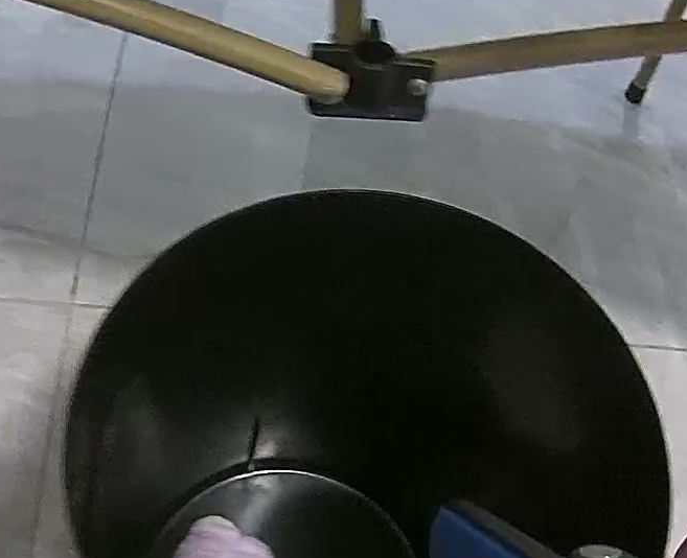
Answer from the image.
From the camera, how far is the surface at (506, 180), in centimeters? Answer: 73.0 cm
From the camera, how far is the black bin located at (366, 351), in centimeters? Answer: 39.4 cm
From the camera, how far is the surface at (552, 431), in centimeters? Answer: 33.9 cm
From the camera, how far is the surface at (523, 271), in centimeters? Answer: 31.8 cm
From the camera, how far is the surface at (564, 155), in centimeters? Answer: 76.9 cm
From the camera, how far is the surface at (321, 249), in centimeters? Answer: 33.0 cm
